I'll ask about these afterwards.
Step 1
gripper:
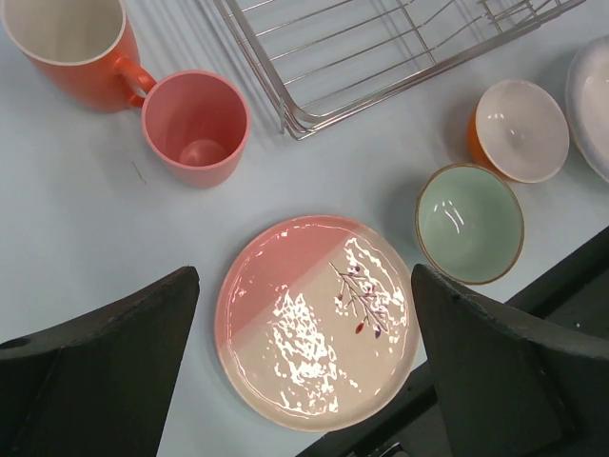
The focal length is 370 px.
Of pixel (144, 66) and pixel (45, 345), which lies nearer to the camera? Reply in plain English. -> Between pixel (144, 66) and pixel (45, 345), the one closer to the camera is pixel (45, 345).
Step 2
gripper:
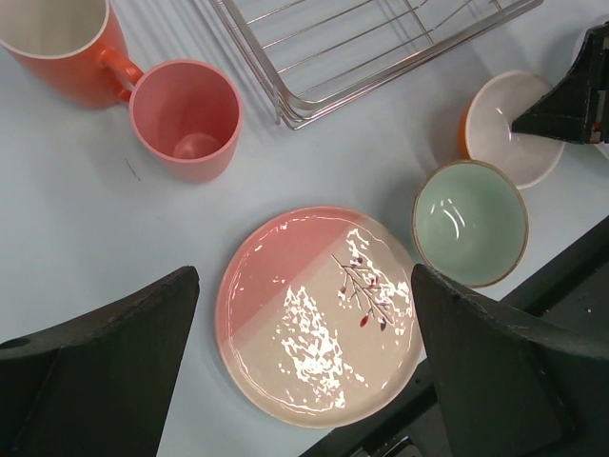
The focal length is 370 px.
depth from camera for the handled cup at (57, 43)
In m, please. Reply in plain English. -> The handled cup at (57, 43) is at a depth of 0.314 metres.
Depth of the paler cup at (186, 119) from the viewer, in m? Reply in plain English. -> Measured from the camera, the paler cup at (186, 119) is 0.332 metres away.
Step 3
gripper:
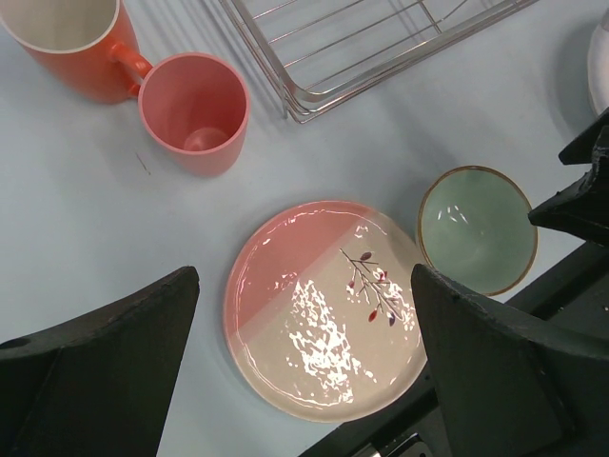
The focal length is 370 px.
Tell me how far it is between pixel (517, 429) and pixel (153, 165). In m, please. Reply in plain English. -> As the crow flies, pixel (517, 429) to pixel (153, 165) is 0.354 metres.
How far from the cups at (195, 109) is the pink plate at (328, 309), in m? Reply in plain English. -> In the real scene, the pink plate at (328, 309) and the cups at (195, 109) are separated by 0.221 metres, point to point.
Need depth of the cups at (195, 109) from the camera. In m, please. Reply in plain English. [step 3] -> Relative to the camera, the cups at (195, 109) sit at a depth of 0.331 metres.
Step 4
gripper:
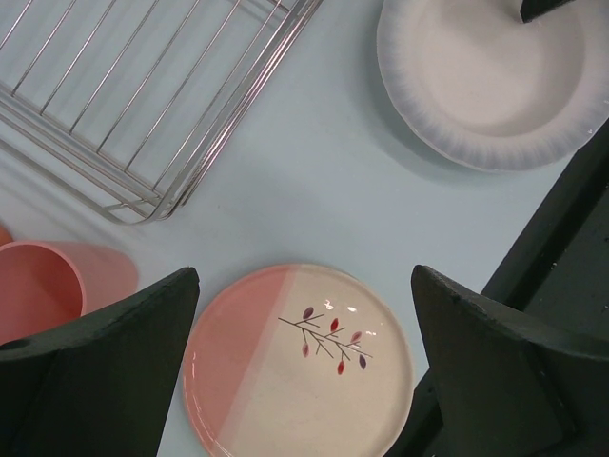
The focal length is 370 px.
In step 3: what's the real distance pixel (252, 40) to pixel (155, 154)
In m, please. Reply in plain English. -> Straight-line distance, pixel (252, 40) to pixel (155, 154): 0.157 metres.
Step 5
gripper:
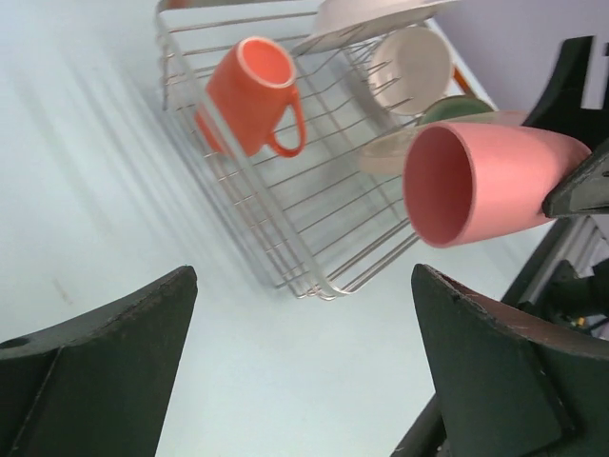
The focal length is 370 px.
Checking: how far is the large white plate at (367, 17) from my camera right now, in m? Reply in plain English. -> Measured from the camera, the large white plate at (367, 17) is 0.386 metres away.
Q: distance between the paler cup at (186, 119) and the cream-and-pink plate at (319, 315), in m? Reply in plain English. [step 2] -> Between the paler cup at (186, 119) and the cream-and-pink plate at (319, 315), the distance is 0.218 metres.
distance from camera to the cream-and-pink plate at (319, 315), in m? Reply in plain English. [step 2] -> The range from the camera to the cream-and-pink plate at (319, 315) is 0.358 metres.
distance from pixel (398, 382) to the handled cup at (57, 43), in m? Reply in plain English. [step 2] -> In the real scene, pixel (398, 382) and the handled cup at (57, 43) are separated by 0.434 metres, point to point.
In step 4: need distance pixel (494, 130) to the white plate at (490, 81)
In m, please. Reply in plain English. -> Measured in 3D, the distance from pixel (494, 130) to the white plate at (490, 81) is 0.045 metres.
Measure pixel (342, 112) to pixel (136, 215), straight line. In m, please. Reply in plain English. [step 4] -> The distance from pixel (342, 112) to pixel (136, 215) is 0.213 metres.
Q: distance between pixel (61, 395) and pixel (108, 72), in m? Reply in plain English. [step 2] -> In the real scene, pixel (61, 395) and pixel (108, 72) are separated by 0.292 metres, point to point.
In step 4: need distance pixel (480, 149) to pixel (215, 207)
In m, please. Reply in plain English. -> Between pixel (480, 149) and pixel (215, 207), the distance is 0.247 metres.
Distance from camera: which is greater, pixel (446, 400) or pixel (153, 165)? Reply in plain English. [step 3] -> Of the pair pixel (446, 400) and pixel (153, 165), the one farther out is pixel (153, 165).
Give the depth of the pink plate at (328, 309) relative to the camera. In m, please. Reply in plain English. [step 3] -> Judging by eye, the pink plate at (328, 309) is 0.357 metres from the camera.
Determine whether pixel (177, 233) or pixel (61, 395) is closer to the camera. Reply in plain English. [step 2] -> Looking at pixel (177, 233) and pixel (61, 395), the camera sits closer to pixel (61, 395).
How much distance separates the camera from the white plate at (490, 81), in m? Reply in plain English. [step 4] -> The distance between the camera and the white plate at (490, 81) comes out to 0.340 metres.
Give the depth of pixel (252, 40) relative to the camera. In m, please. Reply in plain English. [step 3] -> The distance between the camera and pixel (252, 40) comes out to 0.386 metres.
